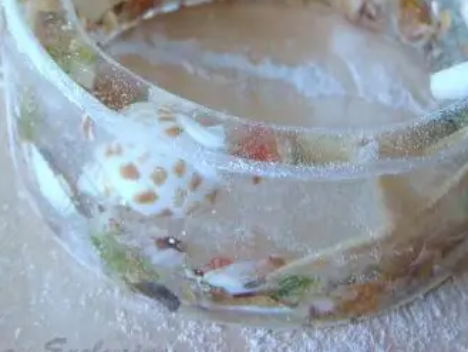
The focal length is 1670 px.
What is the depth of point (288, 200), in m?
0.230
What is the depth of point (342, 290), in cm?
23.1
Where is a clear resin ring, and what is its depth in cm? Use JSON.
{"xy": [258, 79], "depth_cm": 26.9}
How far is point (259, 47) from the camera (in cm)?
27.7
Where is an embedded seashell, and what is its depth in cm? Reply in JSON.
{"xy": [152, 164], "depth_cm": 22.6}
